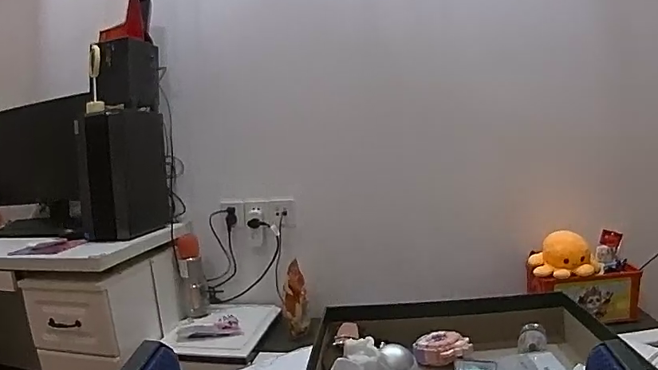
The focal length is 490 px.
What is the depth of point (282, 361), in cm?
52.8
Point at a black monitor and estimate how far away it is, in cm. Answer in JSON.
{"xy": [33, 161], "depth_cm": 140.0}
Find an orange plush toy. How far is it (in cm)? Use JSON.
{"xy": [565, 254], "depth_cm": 132.8}
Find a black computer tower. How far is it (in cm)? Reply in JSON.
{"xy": [121, 143], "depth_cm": 124.6}
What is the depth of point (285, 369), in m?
0.505
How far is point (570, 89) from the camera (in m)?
1.480
